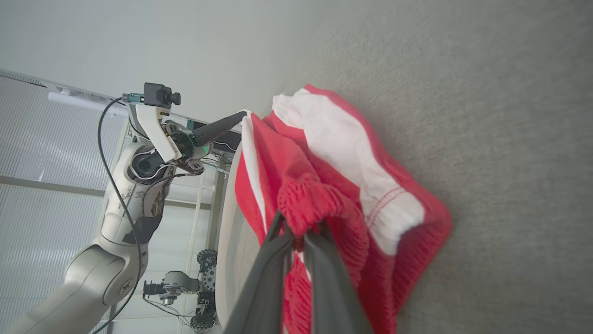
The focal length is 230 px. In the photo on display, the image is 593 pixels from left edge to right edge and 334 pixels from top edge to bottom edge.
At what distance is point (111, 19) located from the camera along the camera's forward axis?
0.567 meters

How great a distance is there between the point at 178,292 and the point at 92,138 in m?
1.588

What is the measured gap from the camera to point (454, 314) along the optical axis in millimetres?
98

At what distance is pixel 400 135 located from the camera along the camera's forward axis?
141mm

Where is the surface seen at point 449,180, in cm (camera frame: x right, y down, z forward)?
(7.4, -0.3, 11.0)

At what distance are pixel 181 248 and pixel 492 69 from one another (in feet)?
8.713

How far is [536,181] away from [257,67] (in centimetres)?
76.2

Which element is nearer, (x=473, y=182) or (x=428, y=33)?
(x=473, y=182)

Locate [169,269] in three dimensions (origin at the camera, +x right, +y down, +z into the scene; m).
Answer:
(-1.267, 0.823, 2.260)

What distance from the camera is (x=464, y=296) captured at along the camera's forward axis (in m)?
0.096

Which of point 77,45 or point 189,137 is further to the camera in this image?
point 77,45

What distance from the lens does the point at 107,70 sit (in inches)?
29.55

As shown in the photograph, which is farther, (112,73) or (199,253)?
(199,253)

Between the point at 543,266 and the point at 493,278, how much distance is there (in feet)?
0.056

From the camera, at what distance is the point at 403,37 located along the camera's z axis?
156 mm

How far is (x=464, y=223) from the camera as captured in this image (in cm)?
10.1

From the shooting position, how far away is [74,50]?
0.664 meters

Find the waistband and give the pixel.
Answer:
(319, 204)
